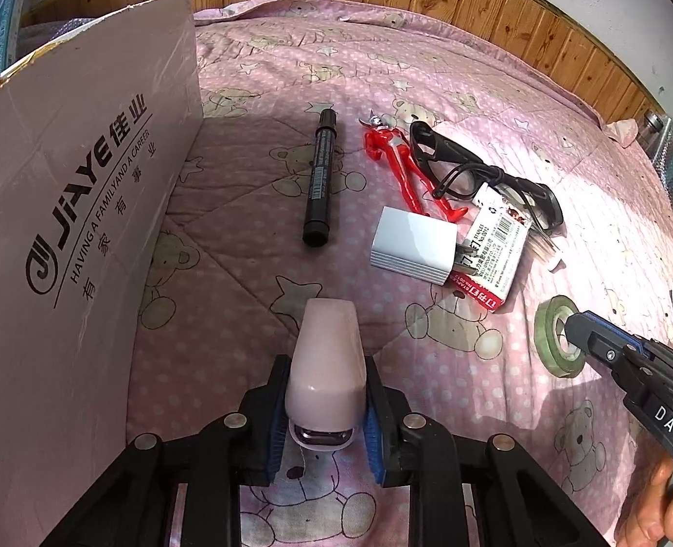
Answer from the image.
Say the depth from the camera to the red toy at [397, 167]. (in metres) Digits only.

0.195

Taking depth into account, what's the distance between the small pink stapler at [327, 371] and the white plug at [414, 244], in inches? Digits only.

3.3

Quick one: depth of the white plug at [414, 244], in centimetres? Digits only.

14.5

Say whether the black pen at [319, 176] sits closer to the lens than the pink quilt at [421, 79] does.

yes

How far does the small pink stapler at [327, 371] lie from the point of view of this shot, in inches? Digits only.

3.5

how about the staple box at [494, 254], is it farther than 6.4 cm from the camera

yes

